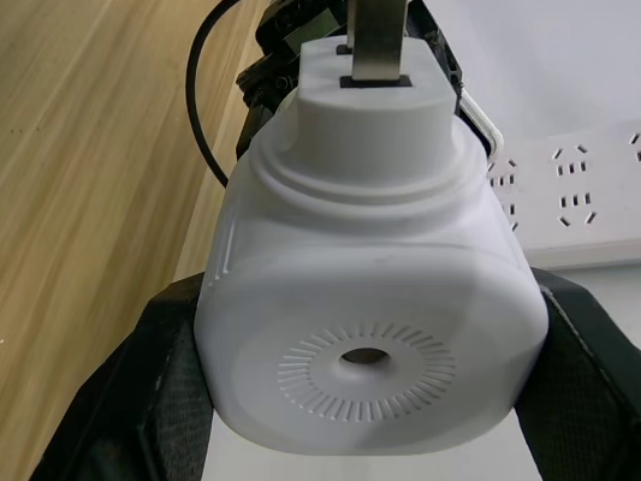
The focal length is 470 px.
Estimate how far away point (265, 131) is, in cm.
7.7
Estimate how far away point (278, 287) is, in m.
0.07
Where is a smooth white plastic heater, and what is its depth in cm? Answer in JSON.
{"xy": [371, 319], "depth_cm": 7.0}
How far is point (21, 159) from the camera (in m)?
0.25
